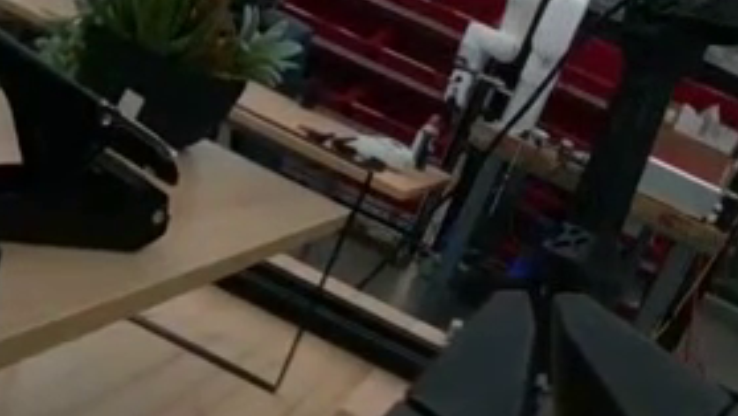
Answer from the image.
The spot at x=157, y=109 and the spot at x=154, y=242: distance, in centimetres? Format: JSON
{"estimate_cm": 17.8}
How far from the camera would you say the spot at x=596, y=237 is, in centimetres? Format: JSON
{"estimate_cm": 72.1}
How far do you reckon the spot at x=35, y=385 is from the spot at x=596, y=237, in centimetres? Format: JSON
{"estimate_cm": 44.1}
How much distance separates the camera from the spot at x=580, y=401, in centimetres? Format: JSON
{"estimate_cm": 8.5}
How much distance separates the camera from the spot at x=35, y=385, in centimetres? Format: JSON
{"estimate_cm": 54.1}
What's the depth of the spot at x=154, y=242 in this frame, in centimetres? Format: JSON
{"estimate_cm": 40.6}
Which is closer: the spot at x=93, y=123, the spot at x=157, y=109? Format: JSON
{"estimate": "spot at x=93, y=123"}
